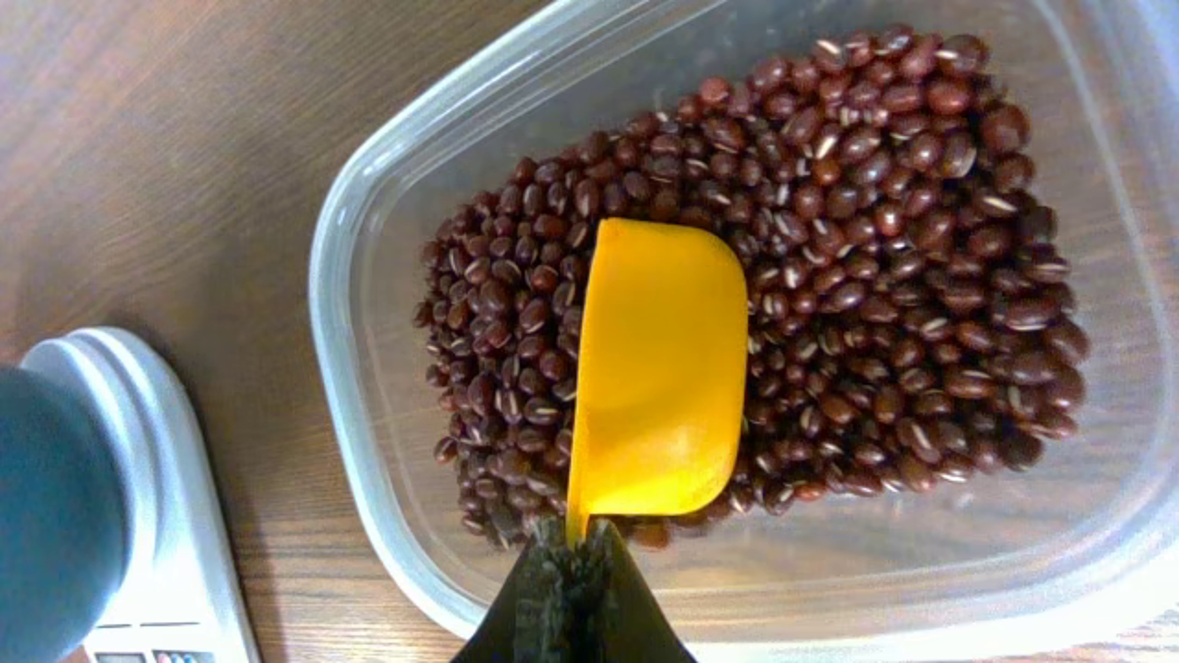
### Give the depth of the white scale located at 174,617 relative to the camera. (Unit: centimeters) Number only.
29.6

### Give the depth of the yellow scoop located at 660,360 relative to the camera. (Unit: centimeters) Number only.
10.4

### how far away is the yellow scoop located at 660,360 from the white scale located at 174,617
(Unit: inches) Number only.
12.7

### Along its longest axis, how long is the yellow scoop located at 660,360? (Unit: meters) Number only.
0.054

